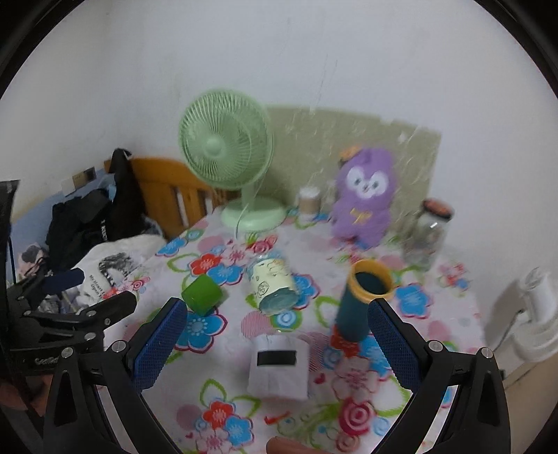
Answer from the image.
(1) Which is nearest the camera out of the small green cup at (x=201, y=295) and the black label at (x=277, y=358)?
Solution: The nearer one is the black label.
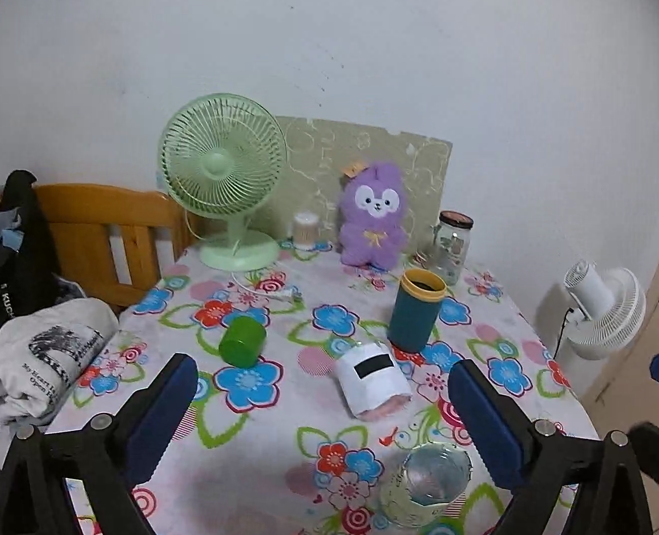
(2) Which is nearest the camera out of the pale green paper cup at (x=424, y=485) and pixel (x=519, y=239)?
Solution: The nearer one is the pale green paper cup at (x=424, y=485).
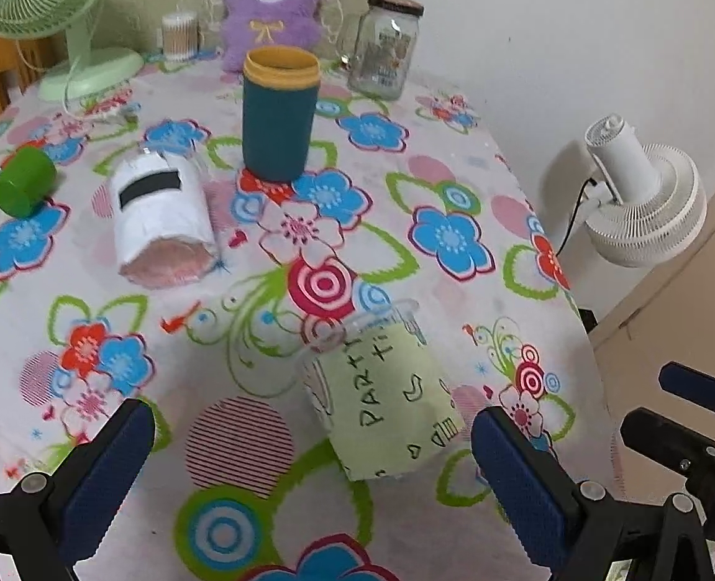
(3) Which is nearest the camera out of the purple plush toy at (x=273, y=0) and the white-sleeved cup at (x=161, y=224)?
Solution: The nearer one is the white-sleeved cup.
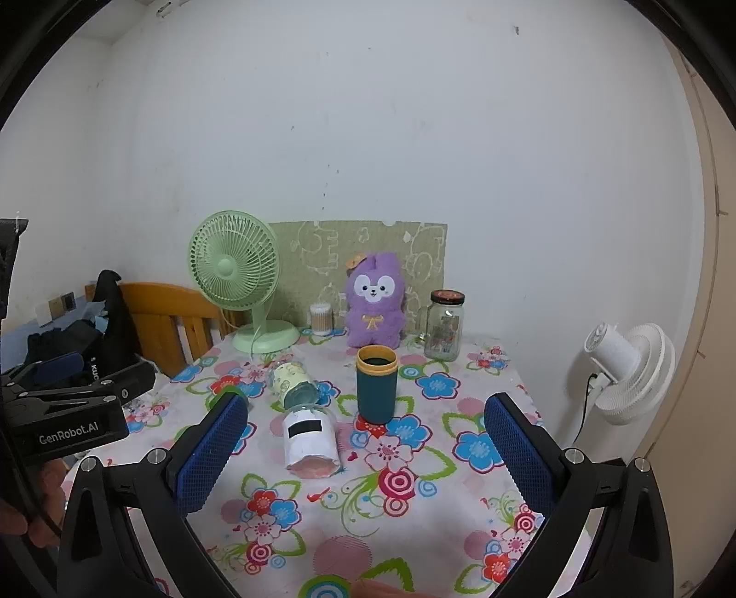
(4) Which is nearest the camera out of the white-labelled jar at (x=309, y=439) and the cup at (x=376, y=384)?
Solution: The nearer one is the white-labelled jar.
